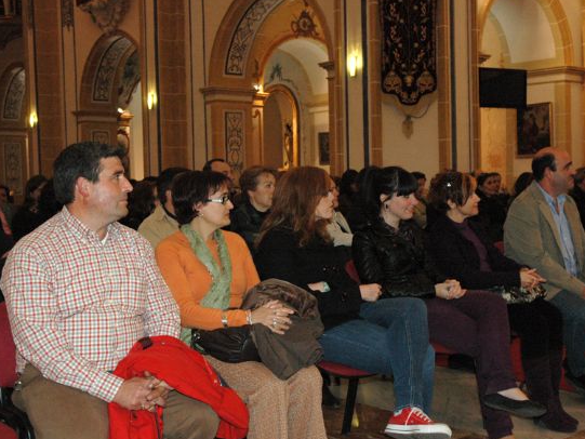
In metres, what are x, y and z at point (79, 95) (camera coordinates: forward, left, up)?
(16.11, 4.31, 2.50)

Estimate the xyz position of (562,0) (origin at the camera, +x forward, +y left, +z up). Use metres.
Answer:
(12.81, -4.40, 3.56)

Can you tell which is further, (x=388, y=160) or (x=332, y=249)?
(x=388, y=160)

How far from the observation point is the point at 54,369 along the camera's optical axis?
261 cm

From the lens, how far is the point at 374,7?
32.8 feet

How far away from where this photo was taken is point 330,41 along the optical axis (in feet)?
34.9

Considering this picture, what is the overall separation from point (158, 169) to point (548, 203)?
9.59 m

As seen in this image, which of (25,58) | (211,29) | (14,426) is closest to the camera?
(14,426)

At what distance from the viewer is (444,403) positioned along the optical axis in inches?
174

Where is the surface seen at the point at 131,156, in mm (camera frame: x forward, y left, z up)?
(19934, 4036, 1585)

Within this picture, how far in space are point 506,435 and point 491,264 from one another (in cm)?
111

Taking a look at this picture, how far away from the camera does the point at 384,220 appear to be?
399cm

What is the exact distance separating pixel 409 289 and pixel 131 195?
2953 mm

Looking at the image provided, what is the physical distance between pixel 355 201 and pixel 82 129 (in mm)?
10629

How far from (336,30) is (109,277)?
321 inches

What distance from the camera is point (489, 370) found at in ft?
12.0

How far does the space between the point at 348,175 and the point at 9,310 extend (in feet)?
16.8

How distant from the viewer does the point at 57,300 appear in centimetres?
268

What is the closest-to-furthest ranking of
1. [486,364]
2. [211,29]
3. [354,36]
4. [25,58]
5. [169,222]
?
[486,364]
[169,222]
[354,36]
[211,29]
[25,58]

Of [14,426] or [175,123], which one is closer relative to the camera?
[14,426]

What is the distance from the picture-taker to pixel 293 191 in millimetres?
3780

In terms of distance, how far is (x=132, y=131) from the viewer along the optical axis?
20544mm

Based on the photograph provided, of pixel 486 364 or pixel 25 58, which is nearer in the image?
pixel 486 364
